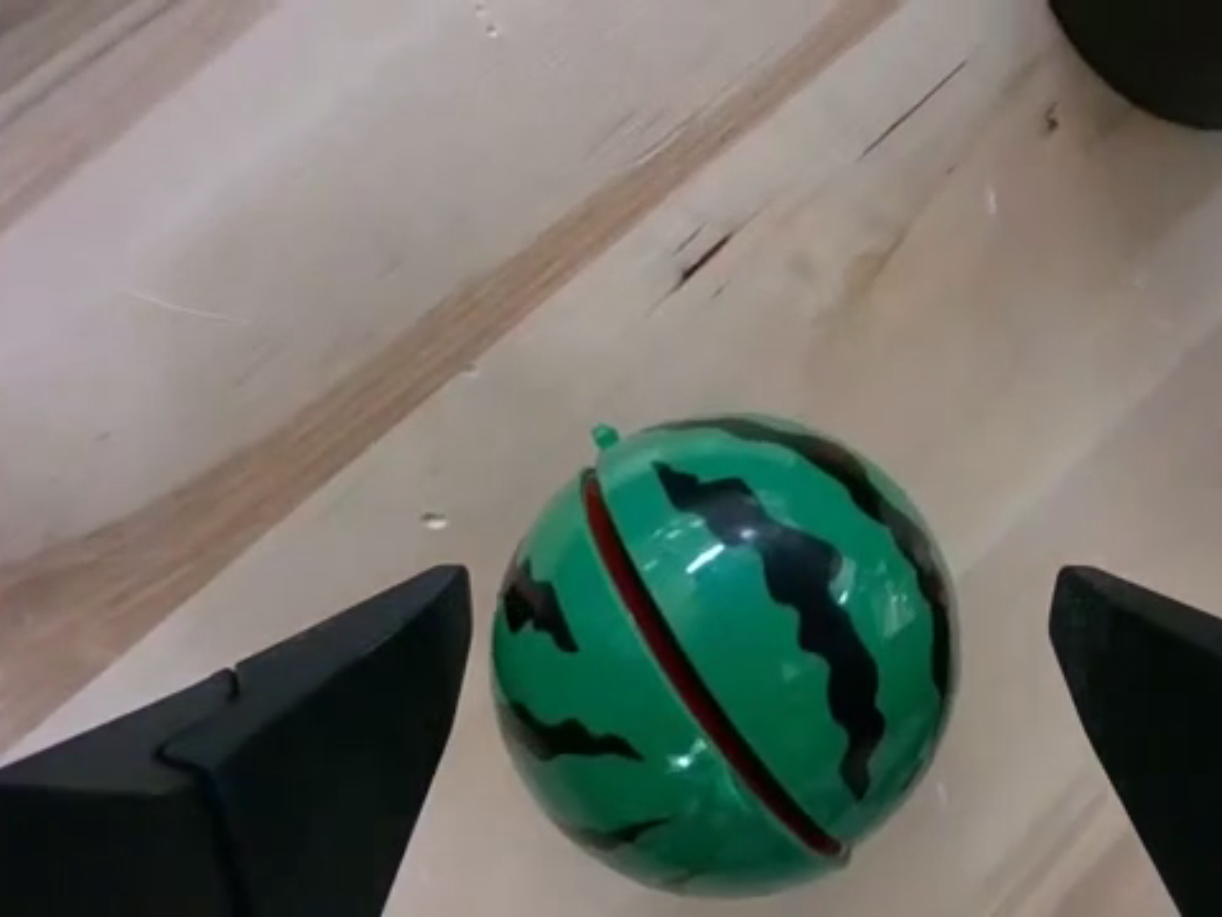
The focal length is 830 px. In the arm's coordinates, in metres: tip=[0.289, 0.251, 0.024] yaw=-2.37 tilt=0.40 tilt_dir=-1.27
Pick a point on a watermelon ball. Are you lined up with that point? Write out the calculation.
Watermelon ball: pixel (726, 638)
Spot straight below the gripper: (781, 609)
Gap right in the picture ≈ -0.012 m
Gap up in the picture ≈ 0.001 m
Picture right, in the arm's axes = (cos(yaw), sin(yaw)) = (cos(-2.37), sin(-2.37)) = (-0.717, -0.697)
Picture up, in the arm's axes = (-sin(yaw), cos(yaw)) = (0.697, -0.717)
Move = gap right × picture right + gap up × picture up = -0.012 × (-0.717, -0.697) + 0.001 × (0.697, -0.717) = (0.009, 0.008) m
New position = tip + move = (0.289, 0.251) + (0.009, 0.008) = (0.298, 0.259) m
Length of the move = √(0.009² + 0.008²) = 0.012 m
Lined up (within 0.02 m)? 0.012 < 0.02, so yes
